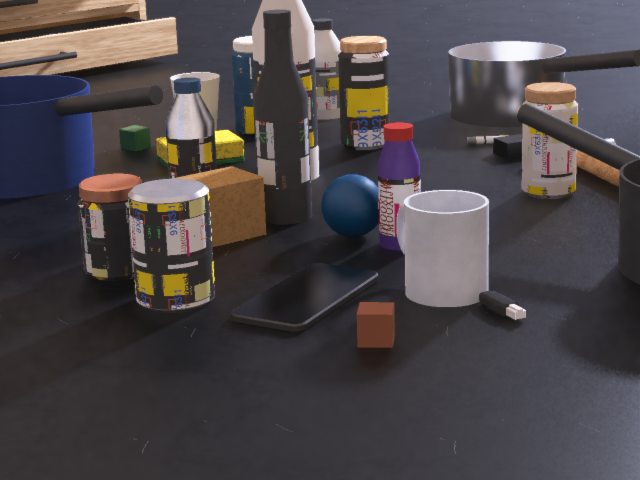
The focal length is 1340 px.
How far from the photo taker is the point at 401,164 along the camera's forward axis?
53.27 inches

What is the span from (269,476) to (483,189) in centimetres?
74.6

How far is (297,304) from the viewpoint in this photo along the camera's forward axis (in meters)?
1.213

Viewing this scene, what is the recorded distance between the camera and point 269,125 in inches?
57.09

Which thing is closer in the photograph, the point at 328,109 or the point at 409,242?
the point at 409,242

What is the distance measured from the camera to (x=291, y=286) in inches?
49.61

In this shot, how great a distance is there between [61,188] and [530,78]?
676mm

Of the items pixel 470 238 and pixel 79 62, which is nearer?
pixel 470 238

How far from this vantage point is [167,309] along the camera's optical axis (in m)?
1.222

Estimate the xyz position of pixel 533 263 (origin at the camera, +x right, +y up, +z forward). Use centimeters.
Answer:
(21.2, -2.3, 132.5)

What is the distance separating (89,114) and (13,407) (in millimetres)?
713

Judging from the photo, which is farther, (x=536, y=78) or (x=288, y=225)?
(x=536, y=78)

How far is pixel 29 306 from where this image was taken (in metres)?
1.256

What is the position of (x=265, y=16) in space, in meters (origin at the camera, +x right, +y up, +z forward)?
(-0.058, 0.240, 1.433)

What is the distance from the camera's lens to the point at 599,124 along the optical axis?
1894mm

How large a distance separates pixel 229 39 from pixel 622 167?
1.558 metres

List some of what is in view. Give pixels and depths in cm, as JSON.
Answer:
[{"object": "pot", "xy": [506, 81], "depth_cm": 187.6}, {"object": "mug", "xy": [445, 247], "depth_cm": 119.9}]

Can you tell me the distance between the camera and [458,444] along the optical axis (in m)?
0.952
